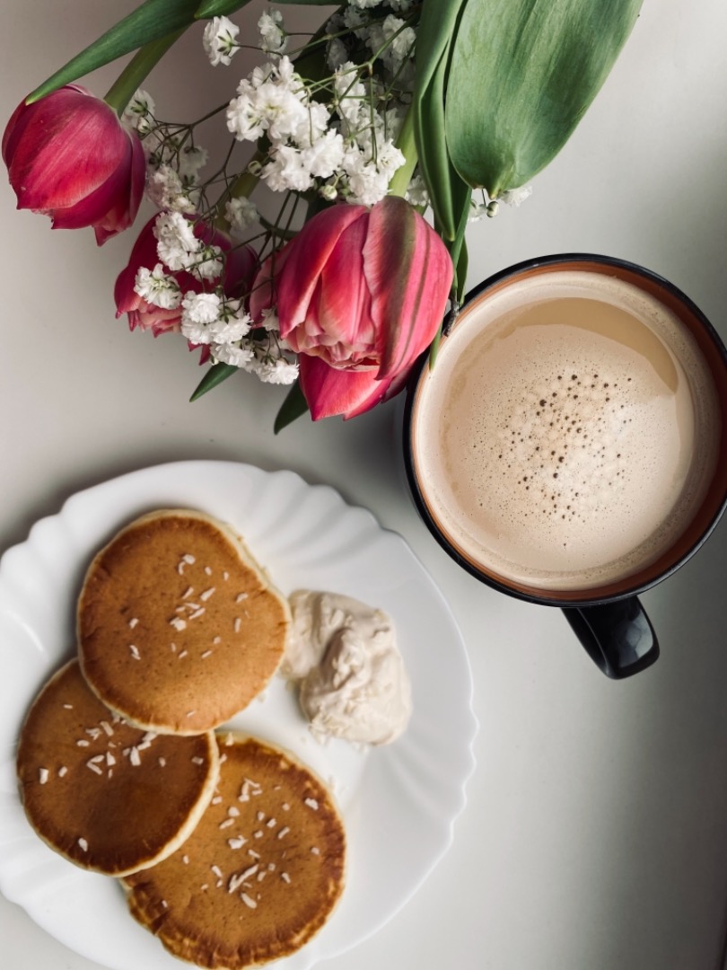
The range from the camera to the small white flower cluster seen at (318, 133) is 14.2 inches.
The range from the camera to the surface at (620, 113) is 20.5 inches.
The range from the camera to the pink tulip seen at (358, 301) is 13.7 inches.
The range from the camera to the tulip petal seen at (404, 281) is 13.7 inches.
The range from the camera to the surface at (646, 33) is 20.2 inches.
